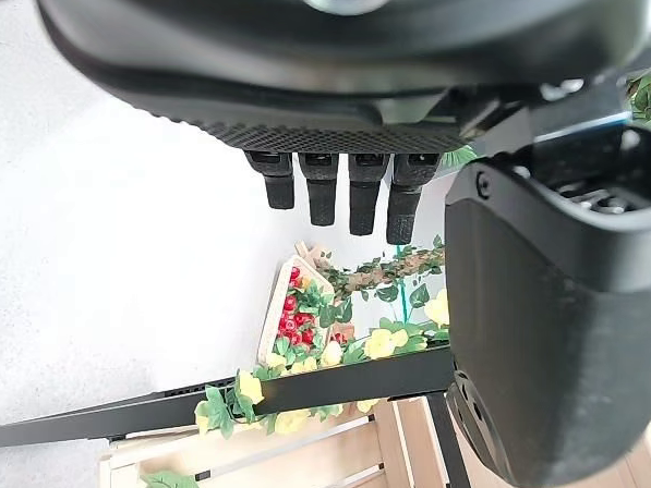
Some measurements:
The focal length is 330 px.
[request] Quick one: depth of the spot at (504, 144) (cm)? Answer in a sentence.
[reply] The spot at (504, 144) has a depth from the camera of 6.4 cm.
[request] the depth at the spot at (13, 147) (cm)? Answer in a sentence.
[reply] The depth of the spot at (13, 147) is 66.5 cm.
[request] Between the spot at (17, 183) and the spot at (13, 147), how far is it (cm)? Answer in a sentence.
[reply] The distance separating the spot at (13, 147) and the spot at (17, 183) is roughly 7.5 cm.
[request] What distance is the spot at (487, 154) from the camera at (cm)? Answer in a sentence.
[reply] The camera's distance to the spot at (487, 154) comes out to 6.9 cm.
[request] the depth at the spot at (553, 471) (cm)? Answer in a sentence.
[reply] The z-distance from the camera to the spot at (553, 471) is 7.0 cm.
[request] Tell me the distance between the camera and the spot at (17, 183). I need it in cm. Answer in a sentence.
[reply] The z-distance from the camera to the spot at (17, 183) is 65.3 cm.
